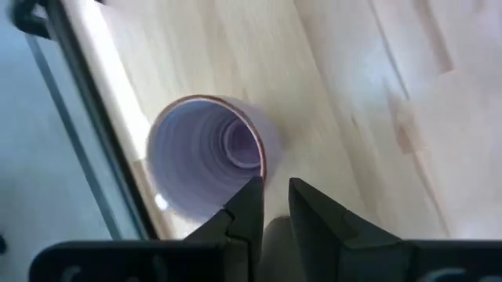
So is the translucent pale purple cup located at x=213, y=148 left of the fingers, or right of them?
Left.
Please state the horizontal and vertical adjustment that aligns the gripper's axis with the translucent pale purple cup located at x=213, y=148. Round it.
Left: 5 centimetres, then down: 3 centimetres.
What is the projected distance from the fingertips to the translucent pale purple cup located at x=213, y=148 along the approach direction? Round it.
13 centimetres.
